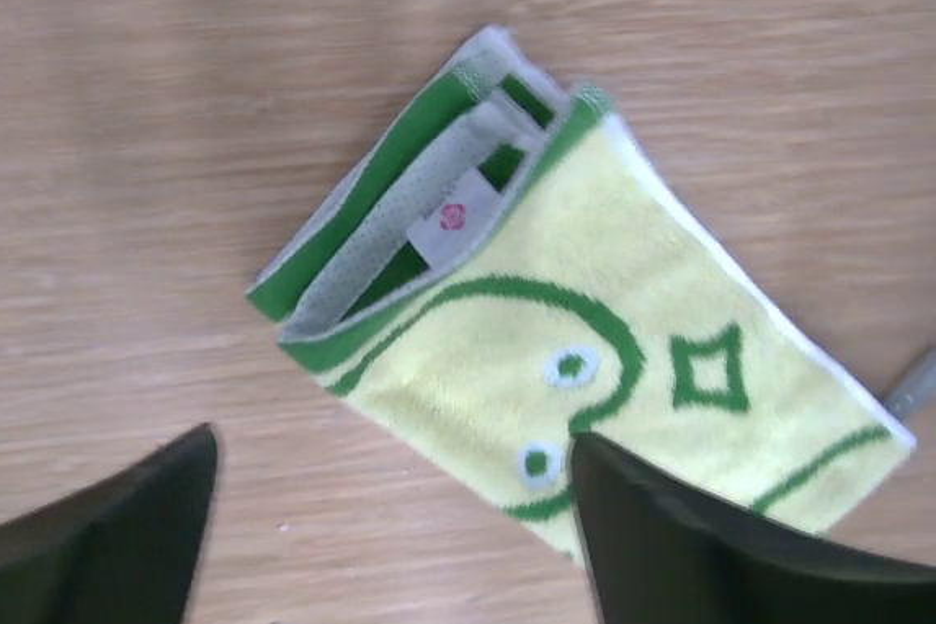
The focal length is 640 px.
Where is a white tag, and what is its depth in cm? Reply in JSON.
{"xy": [440, 234], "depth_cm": 22.3}
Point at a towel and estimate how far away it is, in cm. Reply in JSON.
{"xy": [502, 288], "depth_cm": 22.8}
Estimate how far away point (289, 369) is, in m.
0.244
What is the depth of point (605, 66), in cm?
21.7
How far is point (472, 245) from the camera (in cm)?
21.7
